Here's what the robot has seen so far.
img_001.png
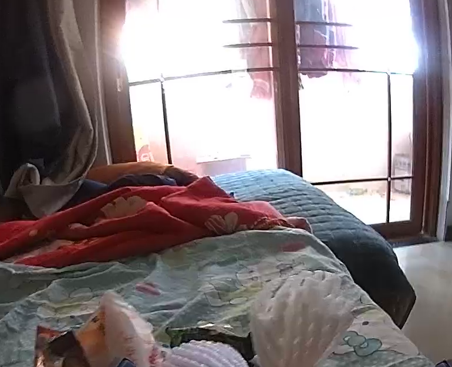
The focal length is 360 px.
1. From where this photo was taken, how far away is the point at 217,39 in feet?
5.5 ft
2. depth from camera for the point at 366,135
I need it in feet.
6.1 ft
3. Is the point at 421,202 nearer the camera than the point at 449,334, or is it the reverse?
the point at 449,334
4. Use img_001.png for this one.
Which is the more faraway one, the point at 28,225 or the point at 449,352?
the point at 449,352
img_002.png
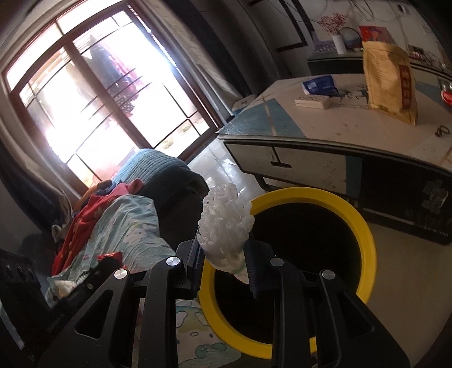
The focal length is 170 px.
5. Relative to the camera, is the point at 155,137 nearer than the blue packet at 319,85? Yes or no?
no
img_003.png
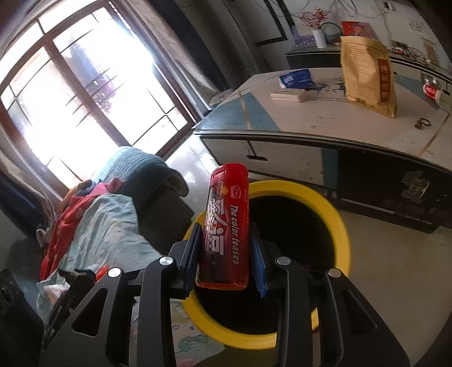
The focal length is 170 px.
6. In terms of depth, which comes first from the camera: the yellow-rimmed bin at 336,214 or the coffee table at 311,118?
the yellow-rimmed bin
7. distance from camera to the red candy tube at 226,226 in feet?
0.3 ft
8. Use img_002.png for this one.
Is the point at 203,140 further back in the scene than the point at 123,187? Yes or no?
yes
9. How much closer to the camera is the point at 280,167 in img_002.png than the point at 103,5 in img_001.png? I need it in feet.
2.6 ft
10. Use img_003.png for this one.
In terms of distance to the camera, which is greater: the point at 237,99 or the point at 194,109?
the point at 194,109
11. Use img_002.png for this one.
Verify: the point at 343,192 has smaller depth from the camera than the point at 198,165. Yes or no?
yes
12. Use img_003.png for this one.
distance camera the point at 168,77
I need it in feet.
5.2 ft
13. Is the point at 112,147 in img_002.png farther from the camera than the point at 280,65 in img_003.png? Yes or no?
no
